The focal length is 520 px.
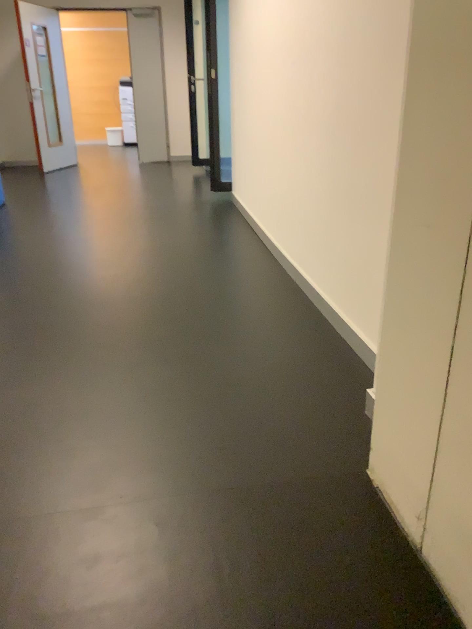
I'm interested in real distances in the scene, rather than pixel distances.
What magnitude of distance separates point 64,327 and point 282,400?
1112 millimetres

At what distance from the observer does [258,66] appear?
339 cm

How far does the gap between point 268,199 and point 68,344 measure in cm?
169

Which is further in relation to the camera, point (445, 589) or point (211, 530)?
point (211, 530)

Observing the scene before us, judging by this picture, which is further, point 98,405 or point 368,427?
point 98,405

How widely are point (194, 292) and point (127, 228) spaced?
4.93 ft

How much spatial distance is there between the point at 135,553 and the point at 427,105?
1.10 metres

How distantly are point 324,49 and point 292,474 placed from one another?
5.53ft

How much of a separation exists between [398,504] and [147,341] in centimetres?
125

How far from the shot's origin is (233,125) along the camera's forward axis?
14.4ft

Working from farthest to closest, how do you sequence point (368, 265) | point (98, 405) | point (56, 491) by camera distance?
1. point (368, 265)
2. point (98, 405)
3. point (56, 491)

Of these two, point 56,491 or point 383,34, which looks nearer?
point 56,491

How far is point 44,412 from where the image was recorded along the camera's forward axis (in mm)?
1691

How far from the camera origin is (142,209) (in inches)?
181

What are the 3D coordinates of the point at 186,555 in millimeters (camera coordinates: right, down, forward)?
(-106, 547, 1154)

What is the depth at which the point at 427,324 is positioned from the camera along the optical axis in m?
1.01

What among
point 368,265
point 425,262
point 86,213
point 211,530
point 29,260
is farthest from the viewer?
point 86,213

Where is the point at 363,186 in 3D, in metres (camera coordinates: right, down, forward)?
(0.45, -0.42, 1.83)

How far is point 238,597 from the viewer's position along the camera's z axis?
3.47 feet

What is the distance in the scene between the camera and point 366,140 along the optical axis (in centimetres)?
177

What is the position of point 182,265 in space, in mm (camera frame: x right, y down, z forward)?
(-316, -251, 3111)

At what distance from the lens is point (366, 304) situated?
192cm

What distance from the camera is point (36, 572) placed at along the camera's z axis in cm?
112
